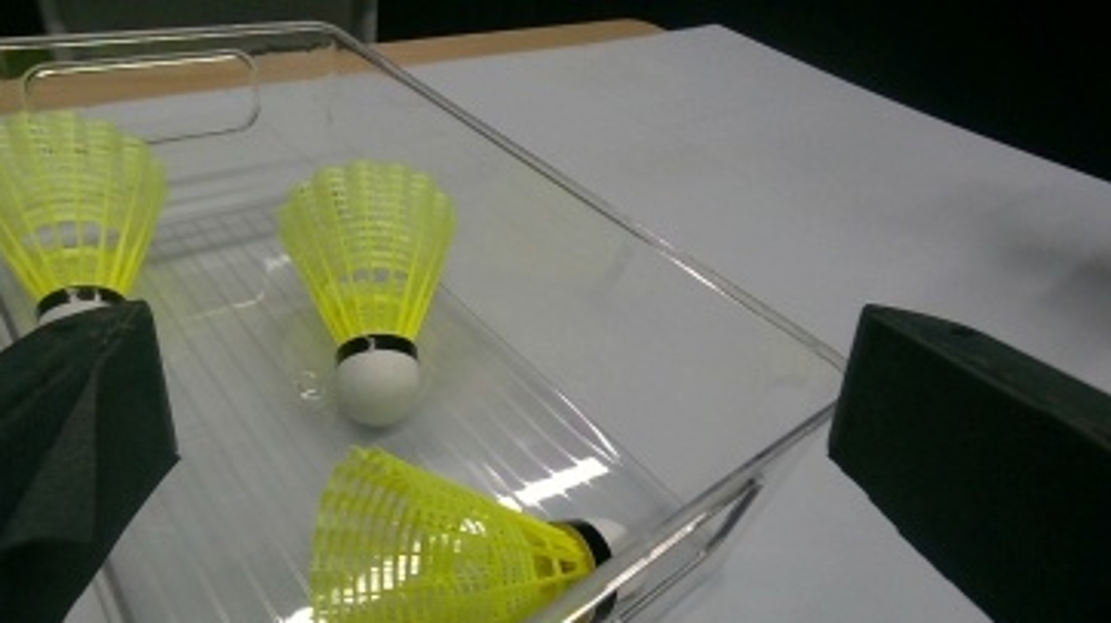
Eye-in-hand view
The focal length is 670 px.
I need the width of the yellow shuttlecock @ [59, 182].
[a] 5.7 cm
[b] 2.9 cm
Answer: a
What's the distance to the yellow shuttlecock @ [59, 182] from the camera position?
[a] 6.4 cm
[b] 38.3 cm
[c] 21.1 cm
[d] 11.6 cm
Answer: c
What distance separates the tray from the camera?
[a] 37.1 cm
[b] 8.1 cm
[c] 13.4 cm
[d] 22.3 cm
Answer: d
